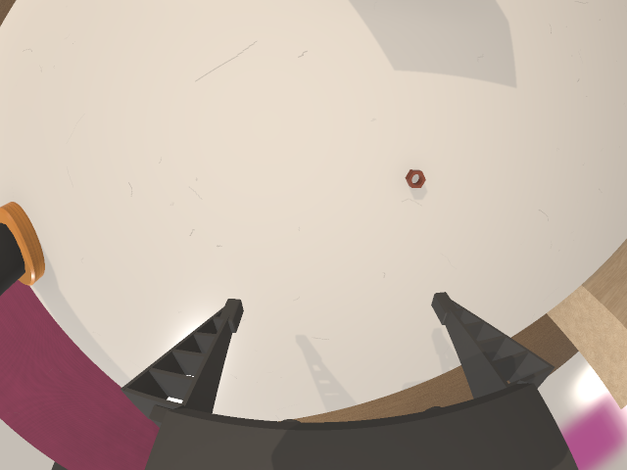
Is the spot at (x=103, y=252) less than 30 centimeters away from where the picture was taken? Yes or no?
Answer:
Yes.
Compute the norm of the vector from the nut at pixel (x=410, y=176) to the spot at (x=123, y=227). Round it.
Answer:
Approx. 19 centimeters.
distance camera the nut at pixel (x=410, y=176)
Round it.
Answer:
Approx. 13 centimeters.
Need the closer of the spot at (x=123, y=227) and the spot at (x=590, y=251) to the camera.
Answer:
The spot at (x=123, y=227).
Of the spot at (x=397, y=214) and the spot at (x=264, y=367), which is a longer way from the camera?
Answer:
The spot at (x=264, y=367).
